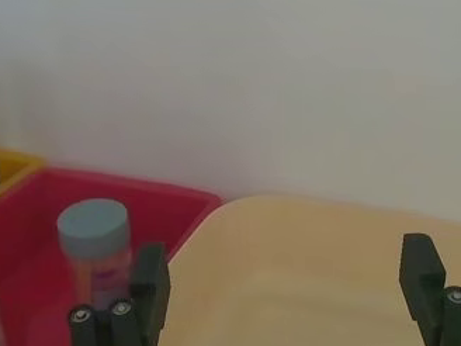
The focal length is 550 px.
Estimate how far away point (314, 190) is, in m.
0.436
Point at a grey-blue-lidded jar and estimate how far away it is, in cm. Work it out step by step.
Position in the image: (93, 228)
Endpoints: (68, 257), (129, 249)
Apparent size = √((129 − 68)² + (257 − 249)²) = 62 px
True size ≈ 4.2 cm
Depth = focal length × true size ÷ apparent size = 550 × 4.2 ÷ 62 = 37.3 cm
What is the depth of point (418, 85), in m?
0.377
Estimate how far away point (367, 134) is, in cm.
40.4
